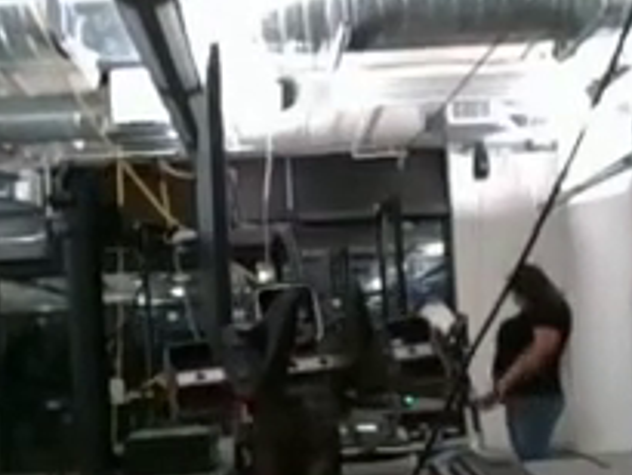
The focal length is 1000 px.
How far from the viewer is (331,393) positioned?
2.147 ft

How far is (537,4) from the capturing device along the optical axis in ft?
15.07

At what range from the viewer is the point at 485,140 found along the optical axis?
6071 mm

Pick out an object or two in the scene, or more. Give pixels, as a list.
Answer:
- person (528, 359)

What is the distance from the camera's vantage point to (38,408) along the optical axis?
6016 millimetres

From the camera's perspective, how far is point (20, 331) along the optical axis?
6115 millimetres

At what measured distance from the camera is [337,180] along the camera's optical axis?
5.99 metres

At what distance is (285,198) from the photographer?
5910 millimetres

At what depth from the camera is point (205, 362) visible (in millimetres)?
660

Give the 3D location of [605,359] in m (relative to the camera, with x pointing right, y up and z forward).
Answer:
(1.759, -0.743, 5.989)
